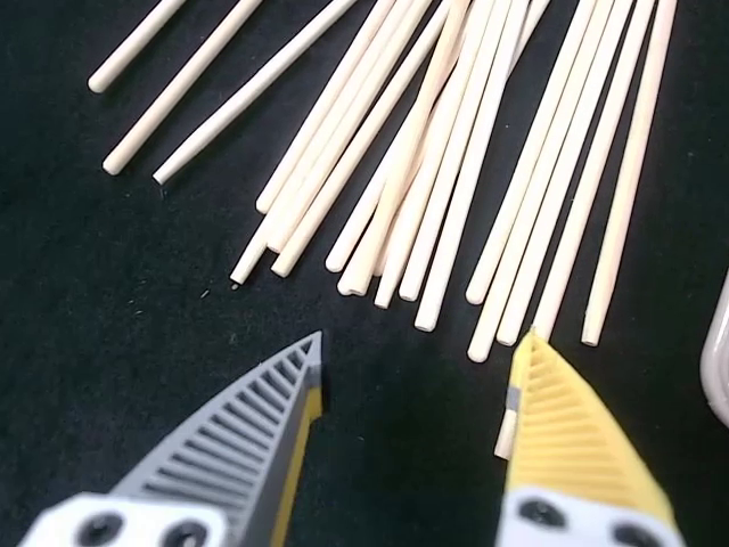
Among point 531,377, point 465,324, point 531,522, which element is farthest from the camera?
point 465,324

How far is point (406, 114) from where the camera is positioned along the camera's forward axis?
187 millimetres

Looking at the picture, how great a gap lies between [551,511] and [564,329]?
99 mm

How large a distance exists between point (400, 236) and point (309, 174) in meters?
0.04

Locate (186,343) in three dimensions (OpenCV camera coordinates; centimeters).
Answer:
(-5.8, 2.3, 16.8)

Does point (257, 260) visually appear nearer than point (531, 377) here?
No

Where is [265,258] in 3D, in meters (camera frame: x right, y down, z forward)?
(-0.033, -0.005, 0.177)

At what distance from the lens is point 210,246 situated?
0.584ft

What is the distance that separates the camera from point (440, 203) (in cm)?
17.5

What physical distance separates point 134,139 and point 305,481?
131mm

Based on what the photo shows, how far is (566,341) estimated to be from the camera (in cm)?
16.3

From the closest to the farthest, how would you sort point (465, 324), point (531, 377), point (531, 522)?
point (531, 522) < point (531, 377) < point (465, 324)

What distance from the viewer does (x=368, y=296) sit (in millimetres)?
171

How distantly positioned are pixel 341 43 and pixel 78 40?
4.07 inches

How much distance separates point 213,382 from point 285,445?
72mm

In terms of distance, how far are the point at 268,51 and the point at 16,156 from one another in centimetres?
10.1

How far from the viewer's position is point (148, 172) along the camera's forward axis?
7.34 inches

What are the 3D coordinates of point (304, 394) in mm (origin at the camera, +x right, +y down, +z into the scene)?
(-13, 27, 113)

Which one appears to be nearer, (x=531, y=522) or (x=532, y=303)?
(x=531, y=522)

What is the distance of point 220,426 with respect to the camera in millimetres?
99

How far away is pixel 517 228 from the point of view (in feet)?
0.57

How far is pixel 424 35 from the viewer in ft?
0.63
